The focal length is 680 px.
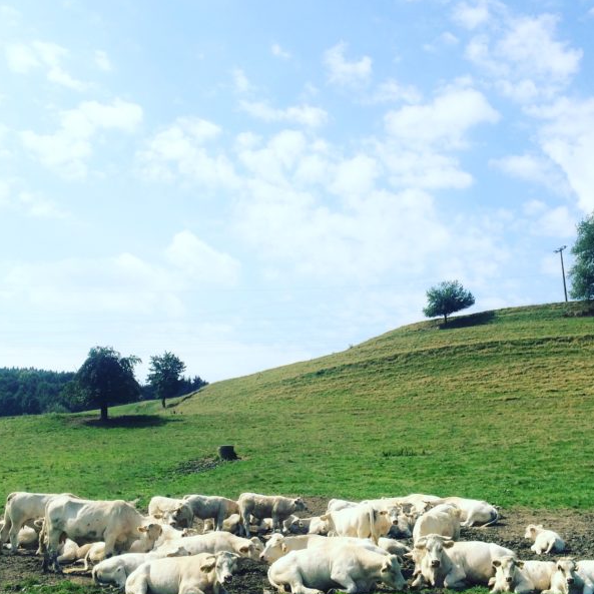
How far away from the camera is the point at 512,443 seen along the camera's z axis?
38105mm

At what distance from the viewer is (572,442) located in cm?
3685

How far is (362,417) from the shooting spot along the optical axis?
5395cm

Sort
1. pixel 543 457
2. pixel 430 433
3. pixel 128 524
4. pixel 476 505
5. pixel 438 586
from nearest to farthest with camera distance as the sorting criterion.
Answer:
pixel 438 586 < pixel 128 524 < pixel 476 505 < pixel 543 457 < pixel 430 433

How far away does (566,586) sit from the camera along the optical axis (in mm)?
11377

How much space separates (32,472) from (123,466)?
4.71 meters

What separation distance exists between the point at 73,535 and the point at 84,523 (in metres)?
0.36

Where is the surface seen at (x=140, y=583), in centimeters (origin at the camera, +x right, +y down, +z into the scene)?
(-274, 504, 1191)

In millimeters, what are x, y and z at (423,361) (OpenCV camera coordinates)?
(13607, 6954, 72593)

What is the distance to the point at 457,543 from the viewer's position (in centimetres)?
1308

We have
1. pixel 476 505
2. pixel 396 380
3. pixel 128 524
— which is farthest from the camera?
pixel 396 380

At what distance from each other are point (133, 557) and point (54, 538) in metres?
3.06

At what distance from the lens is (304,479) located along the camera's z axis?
29.5m

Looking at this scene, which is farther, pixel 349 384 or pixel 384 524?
pixel 349 384

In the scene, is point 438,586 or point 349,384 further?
point 349,384

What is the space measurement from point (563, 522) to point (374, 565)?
8532 mm

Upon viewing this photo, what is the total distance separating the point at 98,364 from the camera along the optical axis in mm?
67550

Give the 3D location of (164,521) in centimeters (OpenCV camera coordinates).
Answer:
(-348, 593, 1790)

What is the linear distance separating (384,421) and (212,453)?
51.8 ft

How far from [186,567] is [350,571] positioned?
2917mm

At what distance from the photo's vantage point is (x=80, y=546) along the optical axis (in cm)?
1577

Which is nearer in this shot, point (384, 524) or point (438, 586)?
point (438, 586)

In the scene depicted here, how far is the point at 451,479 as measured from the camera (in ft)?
92.7
